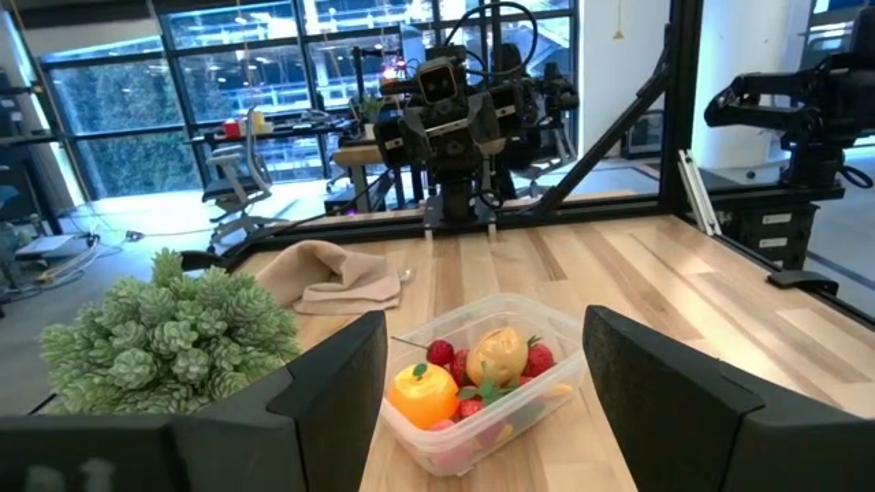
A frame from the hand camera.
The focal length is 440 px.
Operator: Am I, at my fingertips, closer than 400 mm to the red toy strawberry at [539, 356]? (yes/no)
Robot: Yes
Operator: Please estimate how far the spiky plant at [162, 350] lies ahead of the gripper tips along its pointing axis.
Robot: 5.2 in
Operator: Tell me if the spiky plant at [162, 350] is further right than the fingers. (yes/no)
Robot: No
